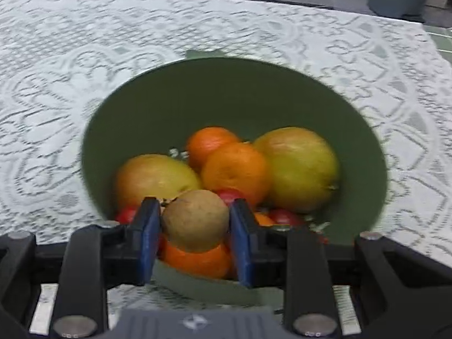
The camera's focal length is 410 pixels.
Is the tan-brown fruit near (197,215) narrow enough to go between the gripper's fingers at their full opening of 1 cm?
No.
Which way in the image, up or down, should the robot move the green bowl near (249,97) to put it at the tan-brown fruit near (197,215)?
Down.
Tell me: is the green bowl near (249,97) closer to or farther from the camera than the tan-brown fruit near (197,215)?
Farther.
